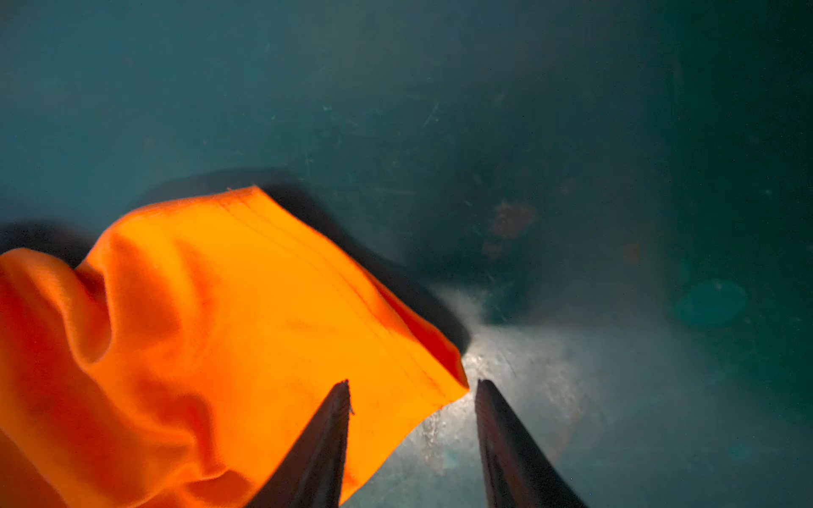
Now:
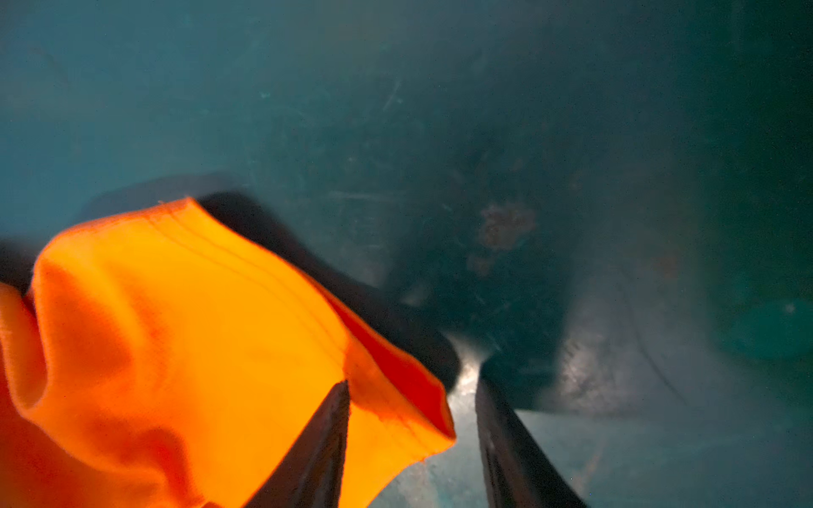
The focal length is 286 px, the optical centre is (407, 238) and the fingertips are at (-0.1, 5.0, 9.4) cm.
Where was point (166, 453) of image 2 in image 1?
[198, 416]
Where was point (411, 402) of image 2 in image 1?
[433, 359]
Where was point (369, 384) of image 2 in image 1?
[398, 346]
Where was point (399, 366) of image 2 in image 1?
[423, 331]
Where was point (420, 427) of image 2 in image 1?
[440, 379]
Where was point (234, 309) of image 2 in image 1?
[282, 282]
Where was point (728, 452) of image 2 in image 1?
[677, 402]
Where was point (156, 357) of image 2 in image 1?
[203, 325]
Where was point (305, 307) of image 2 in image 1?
[346, 282]
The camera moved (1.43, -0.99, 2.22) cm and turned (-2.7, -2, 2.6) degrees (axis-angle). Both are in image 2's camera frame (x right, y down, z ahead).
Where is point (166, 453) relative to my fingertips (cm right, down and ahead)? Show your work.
Same point in image 1: (198, 416)
Lens distortion: small
With the camera's turn undone = (198, 416) rotated by (2.7, 2, -2.6) degrees = (226, 402)
Parallax in x = 226 - 166 = 60 px
Pixels from centre = 226 - 407 = -181 px
Depth = (focal length * move right - pixels from centre * move ahead) / parallax = (286 * 1.43 - (-181) * 2.22) / 60 = (408.98 - (-401.82)) / 60 = 810.8 / 60 = 13.5 cm
Right of the camera ~ -11.4 cm
Down from the camera ~ 9.5 cm
From the fingertips = (right, down, depth) - fingertips = (-11.4, 9.5, 13.5) - (-0.1, 5.0, 9.4) = (-11.3, 4.5, 4.1) cm
If I closed now, would that point be between the fingertips? no
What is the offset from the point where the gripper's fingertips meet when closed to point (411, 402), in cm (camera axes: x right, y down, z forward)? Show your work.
Same point in image 1: (433, 359)
Lens distortion: small
With the camera's turn undone = (433, 359) rotated by (2.7, 2, -2.6) degrees = (448, 342)
Parallax in y = 342 - 402 = -60 px
Pixels from centre = 342 - 238 = 104 px
Depth = (focal length * move down - pixels from centre * move ahead) / parallax = (286 * (-0.99) - 104 * 2.22) / (-60) = (-283.14 - 230.88) / (-60) = -514.02 / (-60) = 8.6 cm
Right of the camera ~ 0.1 cm
Down from the camera ~ 4.6 cm
From the fingertips = (right, down, depth) - fingertips = (0.1, 4.6, 8.6) - (-0.1, 5.0, 9.4) = (0.2, -0.4, -0.8) cm
If I closed now, would that point be between the fingertips? yes
